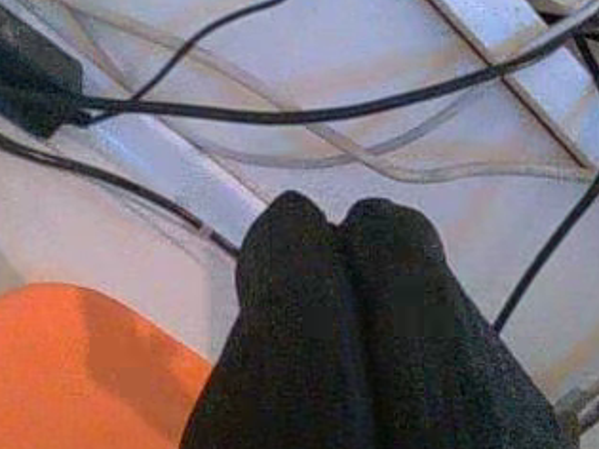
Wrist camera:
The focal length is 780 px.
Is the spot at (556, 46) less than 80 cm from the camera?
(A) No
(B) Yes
(B)

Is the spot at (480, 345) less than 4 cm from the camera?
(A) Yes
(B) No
(B)

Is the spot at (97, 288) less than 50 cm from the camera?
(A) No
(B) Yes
(B)

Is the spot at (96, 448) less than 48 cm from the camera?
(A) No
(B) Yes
(B)

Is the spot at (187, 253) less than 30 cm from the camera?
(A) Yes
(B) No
(B)

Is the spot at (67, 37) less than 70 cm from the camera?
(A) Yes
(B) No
(A)

